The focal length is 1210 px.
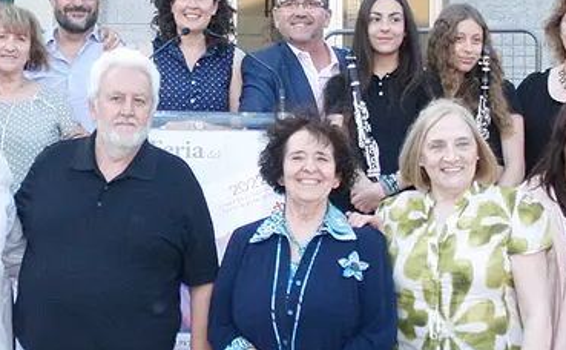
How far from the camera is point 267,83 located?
4.97 meters

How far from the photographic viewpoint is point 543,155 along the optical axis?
418 centimetres

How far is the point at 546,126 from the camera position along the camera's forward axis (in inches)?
197

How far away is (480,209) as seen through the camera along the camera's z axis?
12.7 feet

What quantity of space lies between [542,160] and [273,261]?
101cm

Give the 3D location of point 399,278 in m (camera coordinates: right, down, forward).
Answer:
(0.37, 0.33, 3.90)

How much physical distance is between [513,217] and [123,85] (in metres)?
1.31

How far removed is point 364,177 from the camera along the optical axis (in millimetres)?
4431

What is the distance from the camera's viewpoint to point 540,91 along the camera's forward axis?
5.16 meters

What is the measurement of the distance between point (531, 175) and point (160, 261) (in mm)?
1322

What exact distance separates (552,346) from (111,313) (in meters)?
1.41

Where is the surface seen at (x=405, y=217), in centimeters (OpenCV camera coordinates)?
(40, 14, 396)

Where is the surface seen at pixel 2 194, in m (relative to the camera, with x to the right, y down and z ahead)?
(-0.94, 0.06, 4.03)

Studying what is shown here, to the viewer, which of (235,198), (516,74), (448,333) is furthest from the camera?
(516,74)

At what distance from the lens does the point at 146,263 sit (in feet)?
12.7

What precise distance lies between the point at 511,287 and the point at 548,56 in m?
8.83

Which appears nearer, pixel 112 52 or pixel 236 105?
pixel 112 52

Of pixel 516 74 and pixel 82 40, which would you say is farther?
pixel 516 74

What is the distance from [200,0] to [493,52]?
1.20m

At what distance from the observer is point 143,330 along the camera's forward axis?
3.86 m

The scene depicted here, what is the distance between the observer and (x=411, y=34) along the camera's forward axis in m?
4.90

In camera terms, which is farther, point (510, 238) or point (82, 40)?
point (82, 40)

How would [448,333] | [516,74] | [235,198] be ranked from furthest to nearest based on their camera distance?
[516,74] > [235,198] > [448,333]
